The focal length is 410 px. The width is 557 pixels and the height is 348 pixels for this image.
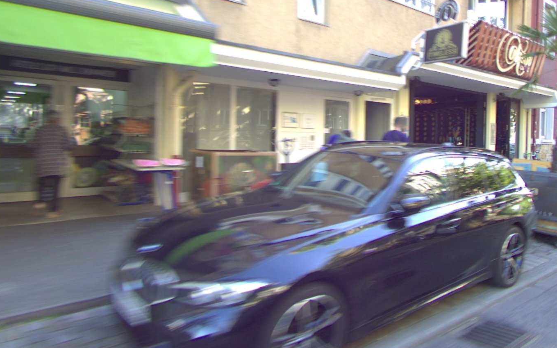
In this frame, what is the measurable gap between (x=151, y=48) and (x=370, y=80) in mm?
4948

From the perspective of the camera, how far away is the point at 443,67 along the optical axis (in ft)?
31.4

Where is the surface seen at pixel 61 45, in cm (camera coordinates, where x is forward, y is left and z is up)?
(395, 203, 117)

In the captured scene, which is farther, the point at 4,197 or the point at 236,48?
the point at 4,197

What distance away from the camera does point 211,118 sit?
363 inches

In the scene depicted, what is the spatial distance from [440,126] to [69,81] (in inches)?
589

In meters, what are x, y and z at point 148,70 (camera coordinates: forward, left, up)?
(7.74, 2.40, 1.87)

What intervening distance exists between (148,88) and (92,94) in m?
4.76

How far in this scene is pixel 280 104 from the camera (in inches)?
332

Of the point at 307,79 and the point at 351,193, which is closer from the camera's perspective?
the point at 351,193

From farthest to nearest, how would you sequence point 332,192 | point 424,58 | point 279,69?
point 424,58 > point 279,69 > point 332,192

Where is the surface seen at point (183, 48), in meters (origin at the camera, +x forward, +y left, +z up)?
(4.59, 1.06, 1.35)

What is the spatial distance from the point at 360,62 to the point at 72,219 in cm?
664

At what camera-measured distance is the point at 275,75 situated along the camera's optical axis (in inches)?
290

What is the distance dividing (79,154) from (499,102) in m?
12.8

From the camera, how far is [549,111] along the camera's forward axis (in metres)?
16.6

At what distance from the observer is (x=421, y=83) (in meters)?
11.7

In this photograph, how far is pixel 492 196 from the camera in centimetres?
403

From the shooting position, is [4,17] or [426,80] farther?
[426,80]

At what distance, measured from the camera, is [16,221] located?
5.87 meters

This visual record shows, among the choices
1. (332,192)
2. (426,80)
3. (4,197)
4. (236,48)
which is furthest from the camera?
(426,80)

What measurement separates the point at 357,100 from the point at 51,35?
7020mm

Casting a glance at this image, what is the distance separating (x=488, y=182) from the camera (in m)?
4.08
